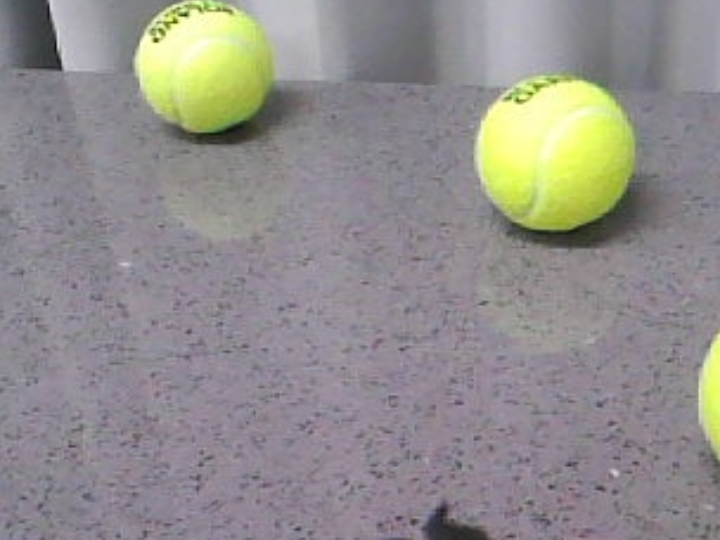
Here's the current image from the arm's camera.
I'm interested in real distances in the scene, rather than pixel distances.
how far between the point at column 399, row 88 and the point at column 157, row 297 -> About 22.6 cm.
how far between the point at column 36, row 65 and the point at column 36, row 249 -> About 24.1 cm.
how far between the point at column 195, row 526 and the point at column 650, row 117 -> About 34.9 cm.
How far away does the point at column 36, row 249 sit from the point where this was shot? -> About 53.3 cm.
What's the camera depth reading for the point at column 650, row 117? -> About 60.6 cm.
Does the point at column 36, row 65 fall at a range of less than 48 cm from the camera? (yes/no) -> No.
